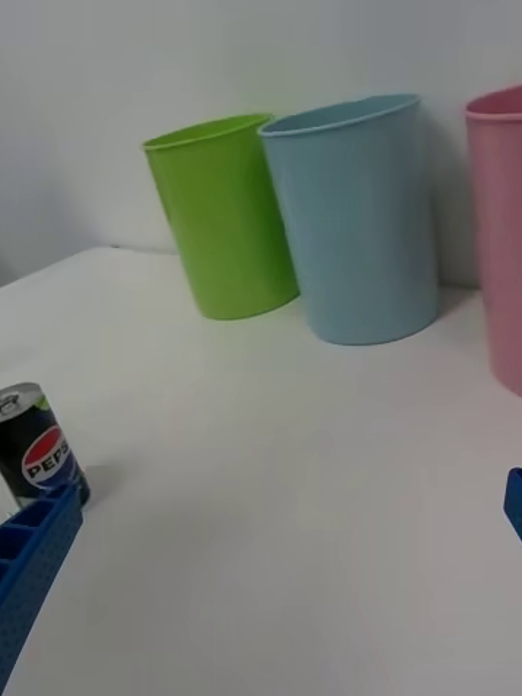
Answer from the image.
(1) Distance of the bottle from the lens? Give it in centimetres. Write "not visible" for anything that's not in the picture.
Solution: not visible
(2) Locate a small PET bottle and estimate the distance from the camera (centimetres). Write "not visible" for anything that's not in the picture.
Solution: not visible
(3) What is the distance between the camera and pixel <165, 256>? Give it in centimetres.
Solution: Approx. 104.6 centimeters
